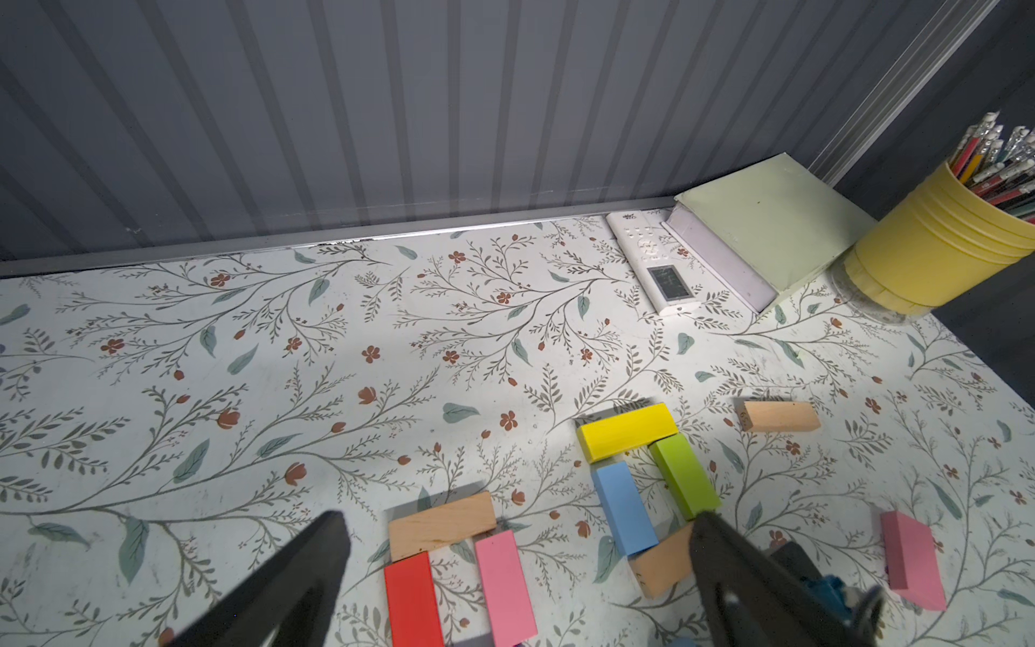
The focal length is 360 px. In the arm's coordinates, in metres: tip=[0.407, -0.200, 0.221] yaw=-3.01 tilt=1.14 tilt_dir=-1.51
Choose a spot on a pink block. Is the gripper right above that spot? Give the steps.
Pink block: at (504, 587)
Spot straight below the gripper: (471, 588)
Error right in the image ≈ 0.021 m
Error up in the image ≈ -0.001 m
Image right, in the arm's axes = (cos(yaw), sin(yaw)) = (cos(-3.01), sin(-3.01)) = (-0.991, -0.131)
Image up, in the arm's axes = (-sin(yaw), cos(yaw)) = (0.131, -0.991)
Move = error right * image right + error up * image up = 0.021 * (-0.991, -0.131) + (-0.001) * (0.131, -0.991) = (-0.021, -0.002) m
Goal = tip + move = (0.407, -0.200) + (-0.021, -0.002) = (0.386, -0.202) m
Distance to move = sqrt((-0.021)^2 + (-0.002)^2) = 0.021 m
Lined up (within 0.02 m)? 0.021 >= 0.02, so no
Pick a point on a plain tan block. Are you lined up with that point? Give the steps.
Plain tan block: at (440, 527)
Spot straight below the gripper: (471, 588)
Error right in the image ≈ -0.027 m
Error up in the image ≈ 0.033 m
Image right, in the arm's axes = (cos(yaw), sin(yaw)) = (cos(-3.01), sin(-3.01)) = (-0.991, -0.131)
Image up, in the arm's axes = (-sin(yaw), cos(yaw)) = (0.131, -0.991)
Move = error right * image right + error up * image up = -0.027 * (-0.991, -0.131) + 0.033 * (0.131, -0.991) = (0.031, -0.029) m
Goal = tip + move = (0.407, -0.200) + (0.031, -0.029) = (0.438, -0.229) m
Distance to move = sqrt(0.031^2 + (-0.029)^2) = 0.042 m
Lined up (within 0.02 m)? 0.042 >= 0.02, so no
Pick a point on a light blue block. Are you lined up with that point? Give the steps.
Light blue block: at (634, 533)
Spot straight below the gripper: (471, 588)
Error right in the image ≈ 0.120 m
Error up in the image ≈ 0.032 m
Image right, in the arm's axes = (cos(yaw), sin(yaw)) = (cos(-3.01), sin(-3.01)) = (-0.991, -0.131)
Image up, in the arm's axes = (-sin(yaw), cos(yaw)) = (0.131, -0.991)
Move = error right * image right + error up * image up = 0.120 * (-0.991, -0.131) + 0.032 * (0.131, -0.991) = (-0.115, -0.047) m
Goal = tip + move = (0.407, -0.200) + (-0.115, -0.047) = (0.292, -0.247) m
Distance to move = sqrt((-0.115)^2 + (-0.047)^2) = 0.124 m
Lined up (within 0.02 m)? 0.124 >= 0.02, so no
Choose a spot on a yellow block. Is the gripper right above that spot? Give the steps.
Yellow block: at (623, 432)
Spot straight below the gripper: (471, 588)
Error right in the image ≈ 0.125 m
Error up in the image ≈ 0.107 m
Image right, in the arm's axes = (cos(yaw), sin(yaw)) = (cos(-3.01), sin(-3.01)) = (-0.991, -0.131)
Image up, in the arm's axes = (-sin(yaw), cos(yaw)) = (0.131, -0.991)
Move = error right * image right + error up * image up = 0.125 * (-0.991, -0.131) + 0.107 * (0.131, -0.991) = (-0.110, -0.122) m
Goal = tip + move = (0.407, -0.200) + (-0.110, -0.122) = (0.297, -0.322) m
Distance to move = sqrt((-0.110)^2 + (-0.122)^2) = 0.164 m
Lined up (within 0.02 m)? 0.164 >= 0.02, so no
